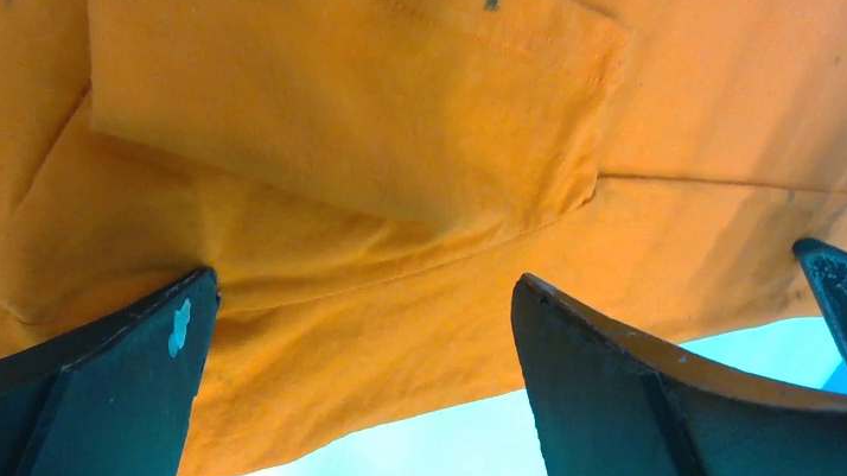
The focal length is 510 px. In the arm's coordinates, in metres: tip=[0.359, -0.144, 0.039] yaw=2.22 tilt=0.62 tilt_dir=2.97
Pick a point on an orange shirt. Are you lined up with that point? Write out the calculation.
Orange shirt: at (379, 120)
Spot straight below the gripper: (339, 268)
Error right in the image ≈ 0.015 m
Error up in the image ≈ 0.044 m
Image right, in the arm's axes = (cos(yaw), sin(yaw)) = (cos(2.22), sin(2.22)) = (-0.605, 0.797)
Image up, in the arm's axes = (-sin(yaw), cos(yaw)) = (-0.797, -0.605)
Move = error right · image right + error up · image up = 0.015 · (-0.605, 0.797) + 0.044 · (-0.797, -0.605) = (-0.044, -0.015) m
New position = tip + move = (0.359, -0.144) + (-0.044, -0.015) = (0.315, -0.159) m
Distance to move = √((-0.044)² + (-0.015)²) = 0.046 m
Lined up (within 0.02 m)? 0.046 ≥ 0.02, so no
